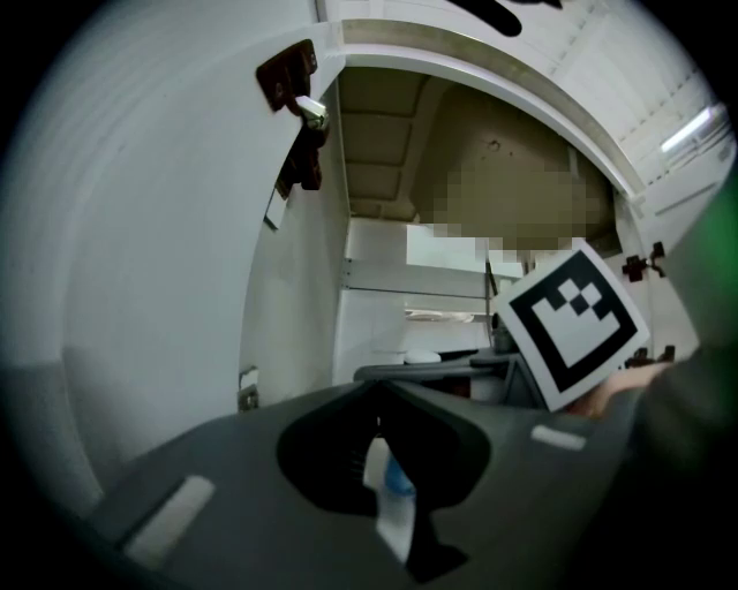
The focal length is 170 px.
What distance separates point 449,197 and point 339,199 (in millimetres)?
215

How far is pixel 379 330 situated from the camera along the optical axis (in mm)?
486

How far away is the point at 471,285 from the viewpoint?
1.566 ft

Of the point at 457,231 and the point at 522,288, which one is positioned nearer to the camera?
the point at 522,288

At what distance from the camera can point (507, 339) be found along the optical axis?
8.3 centimetres

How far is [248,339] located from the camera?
92mm

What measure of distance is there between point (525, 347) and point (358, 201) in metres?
0.490

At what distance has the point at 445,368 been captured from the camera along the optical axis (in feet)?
0.322

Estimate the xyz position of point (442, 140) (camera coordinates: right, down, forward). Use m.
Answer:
(0.113, -0.250, 0.213)

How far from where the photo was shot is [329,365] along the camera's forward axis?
1.217 feet

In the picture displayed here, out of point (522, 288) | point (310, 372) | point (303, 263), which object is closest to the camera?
point (522, 288)

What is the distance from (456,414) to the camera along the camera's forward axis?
0.169 feet

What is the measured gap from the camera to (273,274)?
12.1cm

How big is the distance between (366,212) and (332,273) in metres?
0.269

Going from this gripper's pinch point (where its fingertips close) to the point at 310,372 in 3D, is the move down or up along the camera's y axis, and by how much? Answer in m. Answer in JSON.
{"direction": "down", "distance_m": 0.059}

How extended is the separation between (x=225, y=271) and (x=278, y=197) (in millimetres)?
87

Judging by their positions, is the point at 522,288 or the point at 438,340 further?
the point at 438,340

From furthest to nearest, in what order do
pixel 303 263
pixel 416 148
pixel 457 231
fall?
pixel 457 231 > pixel 416 148 > pixel 303 263

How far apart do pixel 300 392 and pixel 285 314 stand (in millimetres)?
110

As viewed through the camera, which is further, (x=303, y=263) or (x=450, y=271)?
(x=450, y=271)

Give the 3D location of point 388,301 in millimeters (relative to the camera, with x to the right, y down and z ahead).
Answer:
(46, 17, 496)

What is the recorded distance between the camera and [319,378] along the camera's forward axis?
0.289 metres

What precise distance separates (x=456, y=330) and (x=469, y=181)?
0.406 m

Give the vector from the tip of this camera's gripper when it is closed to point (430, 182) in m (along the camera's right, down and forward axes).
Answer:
(0.107, -0.275, 0.187)

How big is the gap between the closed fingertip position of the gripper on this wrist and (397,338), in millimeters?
387

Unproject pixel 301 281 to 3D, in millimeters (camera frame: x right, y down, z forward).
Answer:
(-76, -15, 180)

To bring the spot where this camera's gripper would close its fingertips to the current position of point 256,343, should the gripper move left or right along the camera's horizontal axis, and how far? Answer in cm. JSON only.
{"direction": "left", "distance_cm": 8.5}
